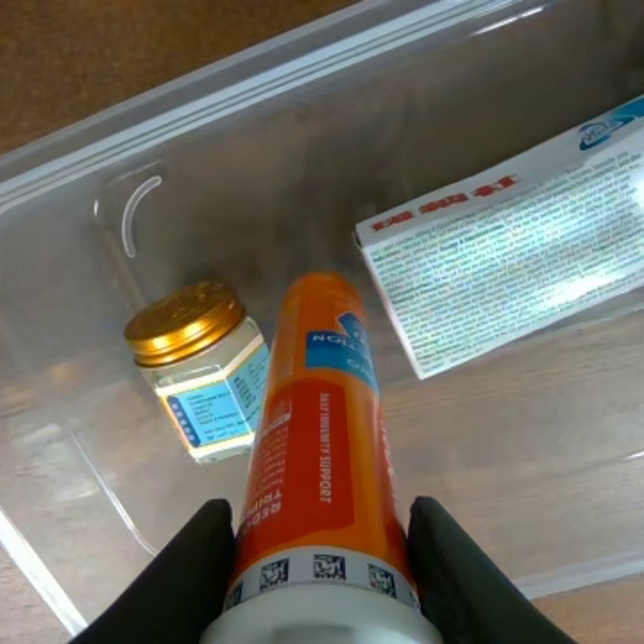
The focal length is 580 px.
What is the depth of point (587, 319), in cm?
21.8
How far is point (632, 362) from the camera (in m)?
0.225
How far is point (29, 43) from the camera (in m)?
0.184
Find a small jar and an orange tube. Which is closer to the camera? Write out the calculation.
Small jar: at (192, 337), depth ≈ 17.7 cm
Orange tube: at (319, 530), depth ≈ 8.1 cm
Compare the depths: 8.1 < 17.7
Closer to the camera: orange tube
